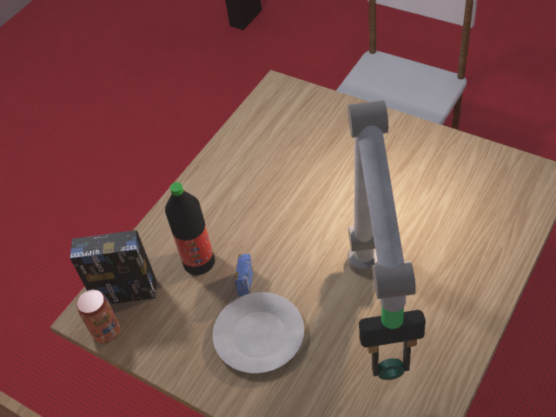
**Question:** Not the length, the width: how wide is the plate? Round it.
**Answer:** 0.2m.

**Question:** Is the width of the jar above 0.2m? Reply YES or NO.
**Answer:** NO.

**Question:** Where along the depth axis is the box @ (243, 274), counting from the camera? Round it.
**Answer:** 1.9m.

